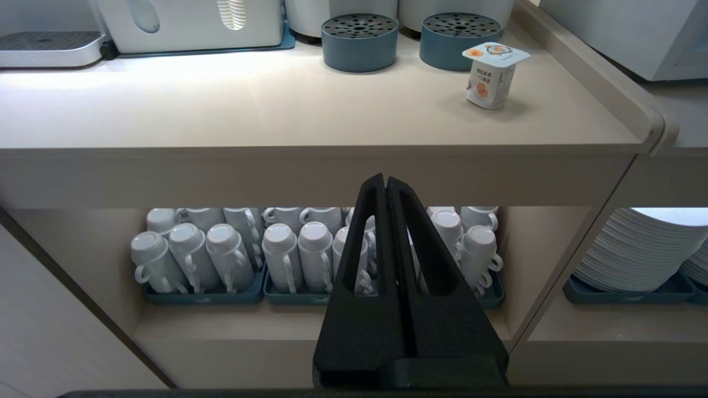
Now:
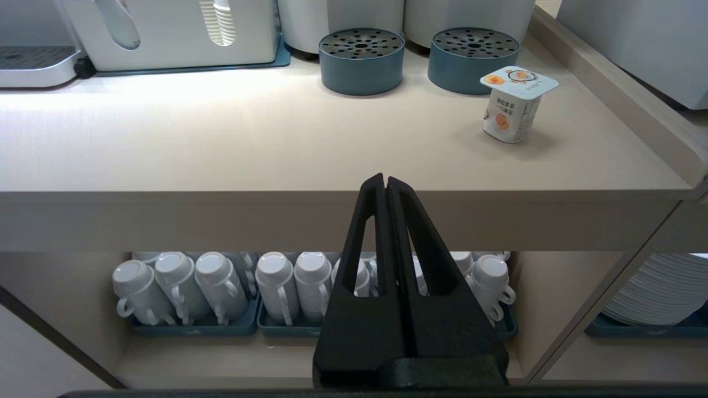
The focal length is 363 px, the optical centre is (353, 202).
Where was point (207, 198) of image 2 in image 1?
[226, 153]
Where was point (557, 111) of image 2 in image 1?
[533, 84]
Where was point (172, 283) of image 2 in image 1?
[185, 252]
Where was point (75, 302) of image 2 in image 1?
[98, 267]
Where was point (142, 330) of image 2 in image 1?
[157, 298]
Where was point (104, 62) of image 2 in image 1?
[127, 45]
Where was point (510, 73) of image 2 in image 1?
[488, 47]
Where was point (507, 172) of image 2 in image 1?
[485, 131]
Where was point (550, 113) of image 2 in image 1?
[526, 84]
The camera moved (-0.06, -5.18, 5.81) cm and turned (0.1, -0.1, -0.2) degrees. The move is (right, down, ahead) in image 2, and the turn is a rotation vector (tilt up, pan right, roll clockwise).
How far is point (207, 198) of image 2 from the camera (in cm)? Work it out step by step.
Same point in image 1: (226, 153)
Lens distortion: small
Without the rotation = (226, 153) rotated by (-0.1, 0.1, 0.2) degrees = (227, 153)
Parallax in y = 153 - 198 = -45 px
Pixels from centre = 153 - 202 = -49 px
Depth = (focal length * move down - pixels from centre * move ahead) / parallax = (363 * (-5.18) - (-49) * 5.81) / (-45) = (-1880.34 - (-284.69)) / (-45) = -1595.65 / (-45) = 35.5 cm
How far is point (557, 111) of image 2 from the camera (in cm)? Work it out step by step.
Same point in image 1: (533, 84)
Lens distortion: small
Without the rotation = (533, 84) rotated by (-0.1, 0.1, 0.2) degrees = (534, 85)
Parallax in y = 85 - 111 = -26 px
Pixels from centre = 85 - 202 = -117 px
Depth = (focal length * move down - pixels from centre * move ahead) / parallax = (363 * (-5.18) - (-117) * 5.81) / (-26) = (-1880.34 - (-679.77)) / (-26) = -1200.57 / (-26) = 46.2 cm
